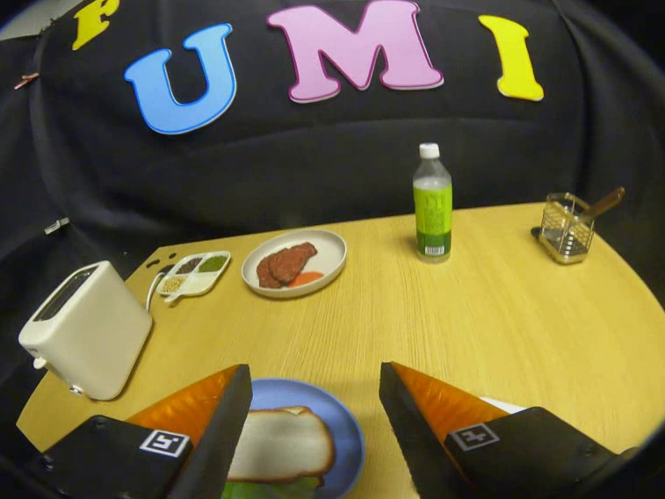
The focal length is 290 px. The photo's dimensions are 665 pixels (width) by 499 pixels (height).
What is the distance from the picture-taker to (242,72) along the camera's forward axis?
523mm

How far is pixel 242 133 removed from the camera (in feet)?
2.029

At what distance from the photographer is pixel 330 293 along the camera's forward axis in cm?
47.1

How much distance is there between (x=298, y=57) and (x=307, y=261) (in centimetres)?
52.2

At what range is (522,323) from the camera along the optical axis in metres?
0.320

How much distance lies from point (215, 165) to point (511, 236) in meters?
0.717

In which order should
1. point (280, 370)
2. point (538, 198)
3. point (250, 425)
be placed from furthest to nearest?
point (538, 198) > point (280, 370) > point (250, 425)

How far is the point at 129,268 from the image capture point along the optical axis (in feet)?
2.945

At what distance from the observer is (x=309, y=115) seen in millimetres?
587

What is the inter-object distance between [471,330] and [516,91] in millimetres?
659

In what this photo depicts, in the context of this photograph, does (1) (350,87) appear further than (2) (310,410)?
Yes

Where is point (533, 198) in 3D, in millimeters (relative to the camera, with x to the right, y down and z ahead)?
(577, -168, 666)

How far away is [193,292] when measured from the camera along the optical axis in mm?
516

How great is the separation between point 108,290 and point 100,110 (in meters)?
0.697

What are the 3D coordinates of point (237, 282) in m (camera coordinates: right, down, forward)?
(-0.188, 0.075, 0.546)

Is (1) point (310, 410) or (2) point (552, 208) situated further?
(2) point (552, 208)

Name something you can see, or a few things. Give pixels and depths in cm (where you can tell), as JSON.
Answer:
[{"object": "white plate", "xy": [327, 256], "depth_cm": 56.5}, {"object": "white tray", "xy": [504, 408]}, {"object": "wire holder", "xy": [567, 231]}, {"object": "green-labelled bottle", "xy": [433, 206], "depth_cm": 42.8}, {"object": "blue plate", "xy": [347, 448], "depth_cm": 21.2}, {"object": "white toaster", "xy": [89, 329], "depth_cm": 27.6}]

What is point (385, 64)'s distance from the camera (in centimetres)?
50.4
